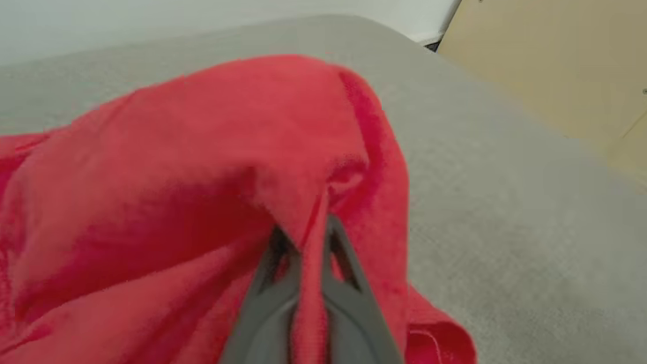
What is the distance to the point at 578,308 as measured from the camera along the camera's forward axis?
26.6 centimetres

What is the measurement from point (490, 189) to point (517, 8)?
1.133 m

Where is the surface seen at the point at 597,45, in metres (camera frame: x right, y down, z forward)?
(0.736, -0.367, 1.191)

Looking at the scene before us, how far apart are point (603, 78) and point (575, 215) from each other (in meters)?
1.076

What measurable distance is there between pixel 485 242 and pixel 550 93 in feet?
3.919

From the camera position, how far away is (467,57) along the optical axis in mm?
1394

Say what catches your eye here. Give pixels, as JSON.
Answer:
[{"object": "garment", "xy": [174, 183]}]

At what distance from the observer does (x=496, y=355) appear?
0.219 meters

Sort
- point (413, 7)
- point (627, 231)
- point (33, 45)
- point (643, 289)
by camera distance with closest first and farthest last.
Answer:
1. point (643, 289)
2. point (627, 231)
3. point (33, 45)
4. point (413, 7)

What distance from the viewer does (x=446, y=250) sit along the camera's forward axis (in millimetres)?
272

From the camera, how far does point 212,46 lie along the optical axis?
0.406 meters

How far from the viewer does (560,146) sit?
1.432ft

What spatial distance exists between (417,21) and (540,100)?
0.442 meters

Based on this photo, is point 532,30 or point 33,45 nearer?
point 33,45

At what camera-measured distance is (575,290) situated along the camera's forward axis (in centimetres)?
27.9

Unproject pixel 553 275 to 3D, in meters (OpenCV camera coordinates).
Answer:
(0.149, 0.061, 0.285)

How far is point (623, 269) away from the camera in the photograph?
0.313 m

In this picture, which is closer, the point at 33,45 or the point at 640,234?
the point at 640,234
